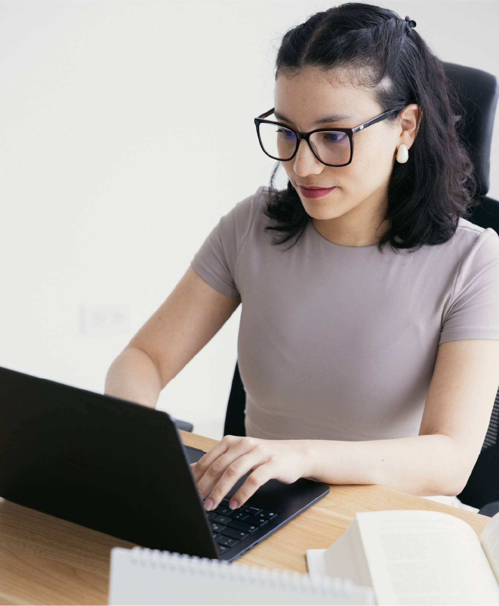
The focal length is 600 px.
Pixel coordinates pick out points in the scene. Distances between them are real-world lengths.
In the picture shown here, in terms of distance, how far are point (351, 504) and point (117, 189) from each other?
1614mm

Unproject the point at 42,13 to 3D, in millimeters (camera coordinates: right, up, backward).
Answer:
(-647, 904, -1879)

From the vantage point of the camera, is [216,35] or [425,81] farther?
[216,35]

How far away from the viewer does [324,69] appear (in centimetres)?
97

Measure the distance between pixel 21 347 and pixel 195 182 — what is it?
856mm

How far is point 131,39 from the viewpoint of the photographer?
1992 millimetres

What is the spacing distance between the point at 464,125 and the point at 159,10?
4.11ft

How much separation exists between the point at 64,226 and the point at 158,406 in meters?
0.82

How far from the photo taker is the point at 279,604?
0.36 metres

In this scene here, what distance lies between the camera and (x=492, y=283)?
105 centimetres

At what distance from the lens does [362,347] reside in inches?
43.6

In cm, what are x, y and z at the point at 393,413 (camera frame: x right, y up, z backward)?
(27, -20, -111)

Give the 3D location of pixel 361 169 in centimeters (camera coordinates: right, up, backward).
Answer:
(19, 22, -101)

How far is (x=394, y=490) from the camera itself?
0.79 metres

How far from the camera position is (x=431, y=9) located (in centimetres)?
212

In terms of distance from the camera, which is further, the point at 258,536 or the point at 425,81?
the point at 425,81

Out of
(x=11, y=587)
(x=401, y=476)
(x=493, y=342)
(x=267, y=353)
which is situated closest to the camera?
(x=11, y=587)

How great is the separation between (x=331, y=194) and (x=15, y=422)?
0.64 meters

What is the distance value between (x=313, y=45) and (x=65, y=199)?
1289 millimetres

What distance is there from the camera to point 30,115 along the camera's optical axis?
1.94 metres

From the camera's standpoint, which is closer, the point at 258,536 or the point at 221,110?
the point at 258,536

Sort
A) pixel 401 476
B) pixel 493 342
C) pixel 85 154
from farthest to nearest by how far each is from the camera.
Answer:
pixel 85 154
pixel 493 342
pixel 401 476

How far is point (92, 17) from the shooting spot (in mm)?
1931
